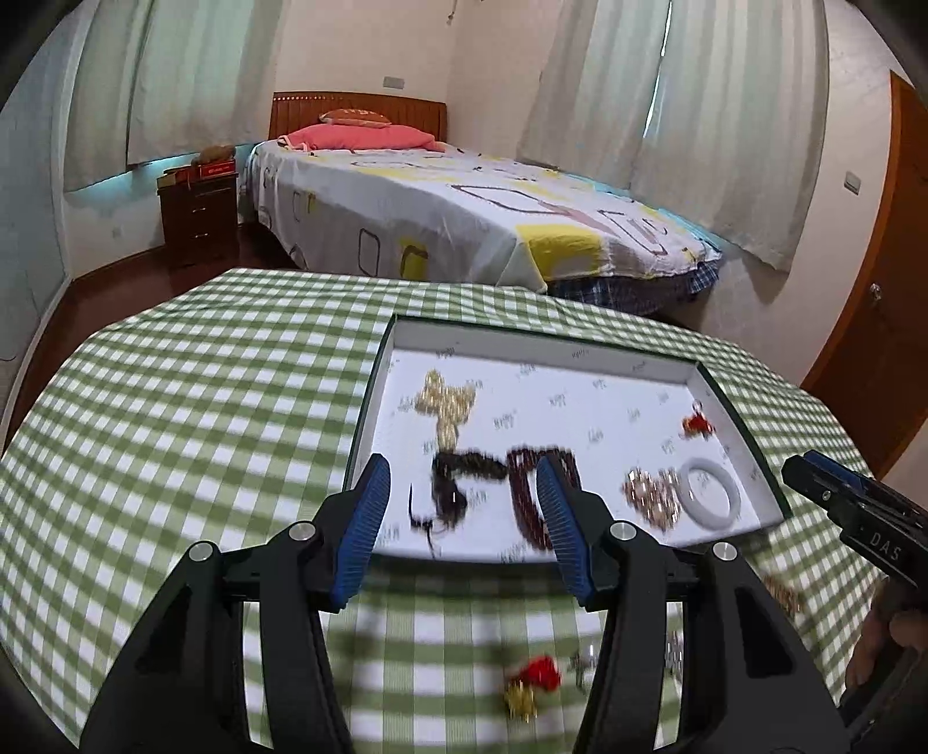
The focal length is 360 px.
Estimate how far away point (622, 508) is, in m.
0.217
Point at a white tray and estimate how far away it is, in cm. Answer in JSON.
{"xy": [616, 406], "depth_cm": 30.4}
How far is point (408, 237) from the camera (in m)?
0.642
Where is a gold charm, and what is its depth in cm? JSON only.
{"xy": [442, 401], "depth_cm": 27.2}
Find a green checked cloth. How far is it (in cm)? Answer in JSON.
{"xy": [207, 414], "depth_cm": 21.7}
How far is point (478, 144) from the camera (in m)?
2.163
